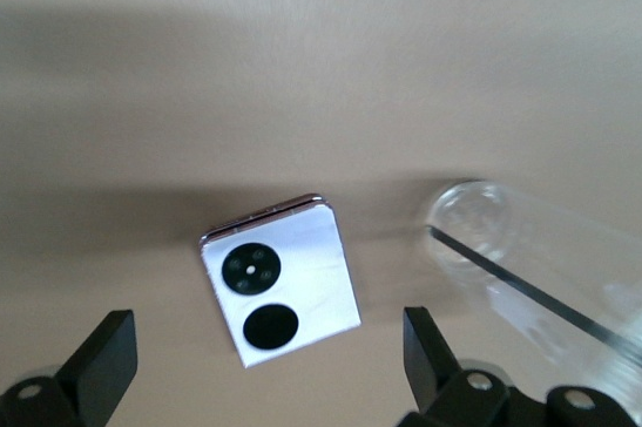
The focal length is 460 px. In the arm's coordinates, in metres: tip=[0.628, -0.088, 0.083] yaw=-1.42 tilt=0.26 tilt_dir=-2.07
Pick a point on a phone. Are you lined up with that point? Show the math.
Phone: at (275, 261)
Going straight down, the gripper lands at: (246, 224)
Gap right in the picture ≈ 0.015 m
Gap up in the picture ≈ -0.021 m
Picture right, in the arm's axes = (cos(yaw), sin(yaw)) = (cos(-1.42), sin(-1.42)) = (0.150, -0.989)
Picture up, in the arm's axes = (-sin(yaw), cos(yaw)) = (0.989, 0.150)
Move = gap right * picture right + gap up * picture up = 0.015 * (0.150, -0.989) + (-0.021) * (0.989, 0.150) = (-0.019, -0.018) m
Target = tip + move = (0.628, -0.088) + (-0.019, -0.018) = (0.609, -0.106) m
Distance to move = sqrt((-0.019)^2 + (-0.018)^2) = 0.026 m
Lined up (within 0.02 m)? 0.026 >= 0.02, so no
